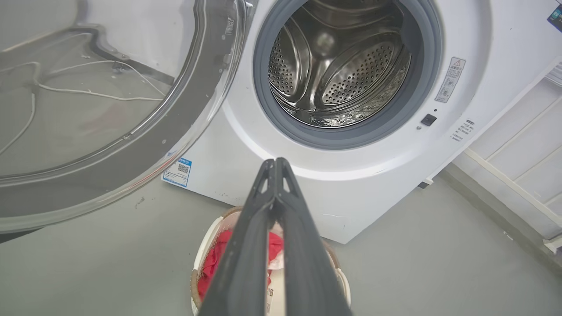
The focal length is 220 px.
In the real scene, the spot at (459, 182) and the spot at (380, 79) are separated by 1211 mm, point to point.
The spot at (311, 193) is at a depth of 568 mm.
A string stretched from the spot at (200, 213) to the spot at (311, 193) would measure 315 mm.
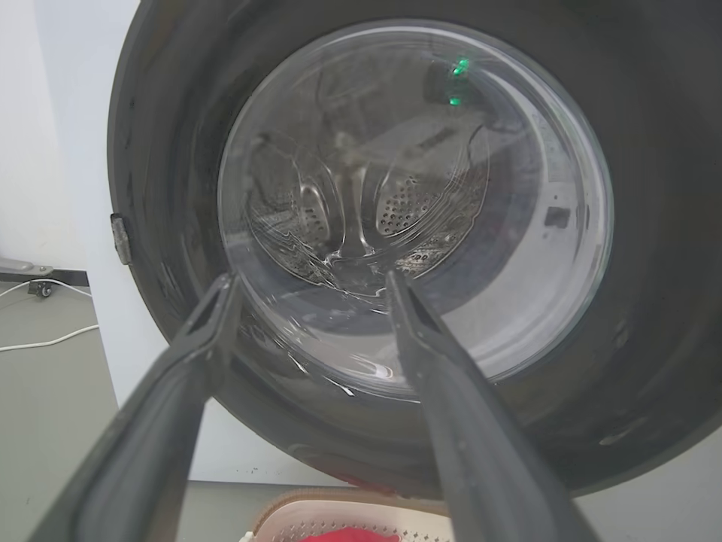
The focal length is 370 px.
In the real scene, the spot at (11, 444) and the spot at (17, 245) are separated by 617 mm, point to point.
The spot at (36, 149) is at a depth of 803 mm.
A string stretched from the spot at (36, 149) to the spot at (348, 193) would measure 895 mm.
